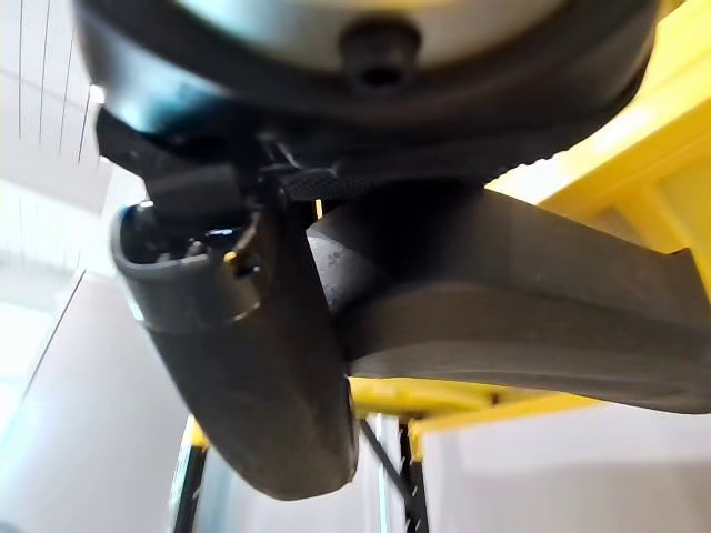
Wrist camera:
### Depth of the point at (236,434) from the viewer in mm? Roughly is fine. Answer in JSON.
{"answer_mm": 81}

### Need the camera-distance difference: the point at (567,327) minus the point at (180,304). In mm, please. Roughly is fine. Answer in JSON.
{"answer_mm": 37}

### What's farther from the viewpoint: the point at (627,101) or the point at (334,232)? Answer in JSON.
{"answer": "point at (334,232)"}

### i need the depth for the point at (461,146)
In mm, please. Roughly is fine. Answer in JSON.
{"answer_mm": 64}

### Give an estimate of the distance between the point at (236,434) and the point at (334,232). In mm, please. Roughly is fine. Answer in JSON.
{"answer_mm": 60}

### Checking: how far is the point at (180,304) from the point at (461,146) in mm? Roughly is fine. Answer in JSON.
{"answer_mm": 60}

### Distance between the point at (567,327) and the point at (457,48) please
In mm, please. Roughly is fine. Answer in JSON.
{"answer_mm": 82}

